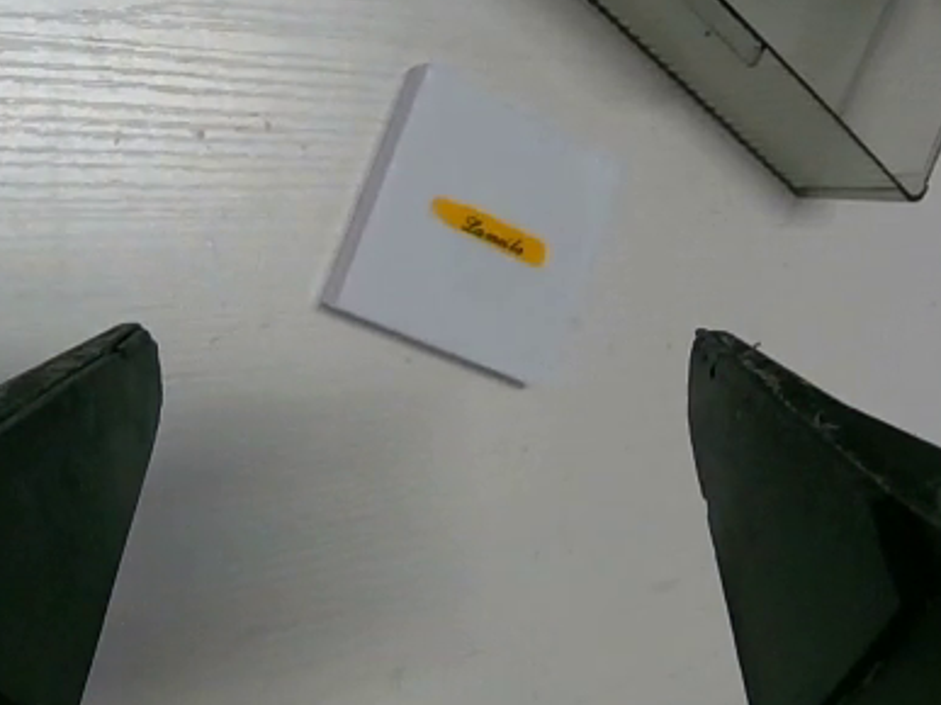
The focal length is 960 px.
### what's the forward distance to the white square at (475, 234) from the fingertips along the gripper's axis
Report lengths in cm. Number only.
10.7

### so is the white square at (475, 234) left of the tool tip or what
No

